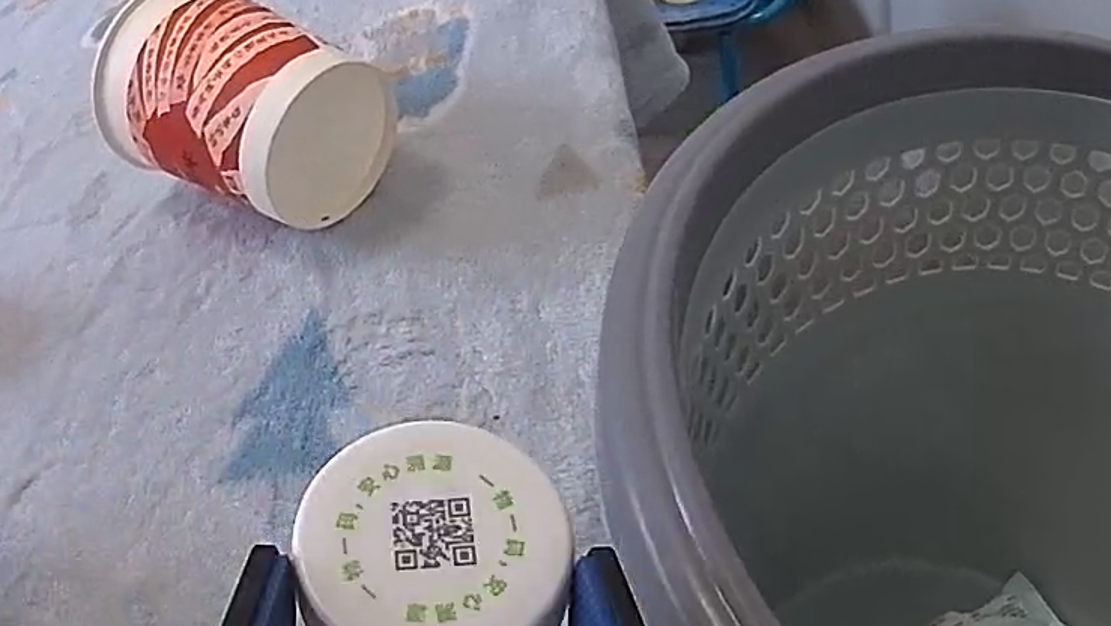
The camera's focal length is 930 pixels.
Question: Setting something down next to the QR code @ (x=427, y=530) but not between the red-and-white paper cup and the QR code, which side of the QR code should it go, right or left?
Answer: right

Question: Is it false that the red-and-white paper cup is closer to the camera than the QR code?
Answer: yes

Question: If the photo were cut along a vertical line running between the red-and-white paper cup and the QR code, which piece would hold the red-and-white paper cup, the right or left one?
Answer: left

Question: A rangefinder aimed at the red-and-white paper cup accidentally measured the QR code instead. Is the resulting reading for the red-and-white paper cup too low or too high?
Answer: too low

